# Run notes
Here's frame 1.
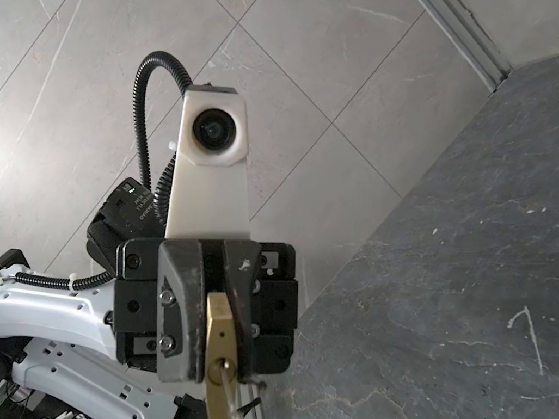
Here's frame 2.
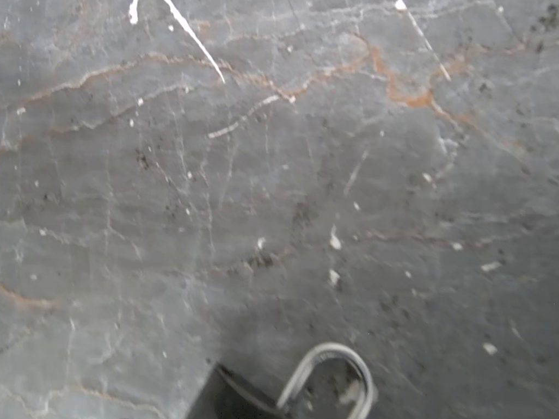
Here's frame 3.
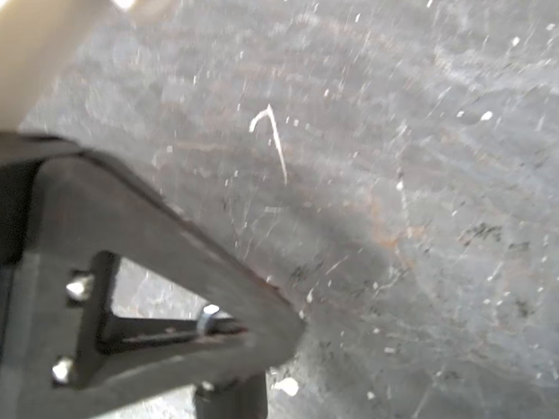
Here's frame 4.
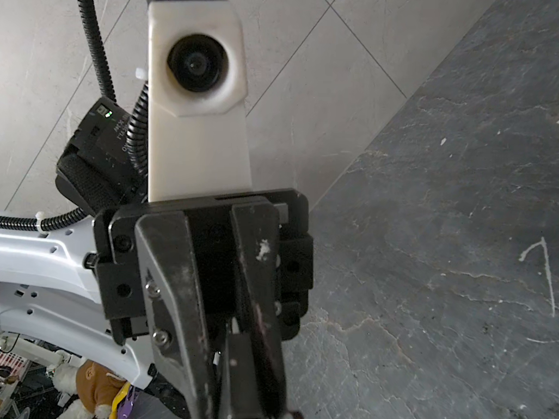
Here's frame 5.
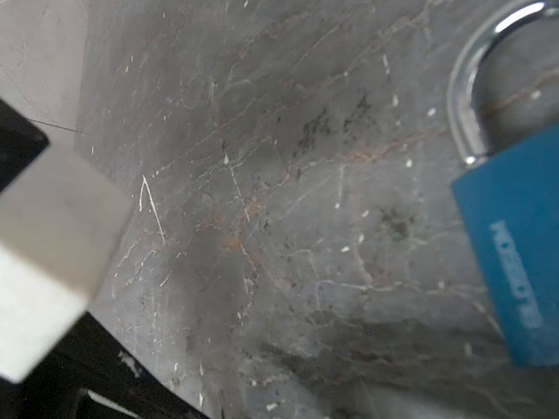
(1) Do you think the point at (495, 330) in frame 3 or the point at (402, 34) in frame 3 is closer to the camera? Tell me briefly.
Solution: Looks like the point at (495, 330) in frame 3.
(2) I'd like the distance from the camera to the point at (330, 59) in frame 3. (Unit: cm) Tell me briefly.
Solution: Somewhere near 31.4 cm.
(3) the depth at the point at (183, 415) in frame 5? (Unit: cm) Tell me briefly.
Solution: Maybe 12.9 cm.
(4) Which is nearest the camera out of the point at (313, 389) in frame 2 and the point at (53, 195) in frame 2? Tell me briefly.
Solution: The point at (313, 389) in frame 2 is closest.
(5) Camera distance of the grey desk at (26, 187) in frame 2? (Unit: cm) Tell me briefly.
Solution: About 15.9 cm.
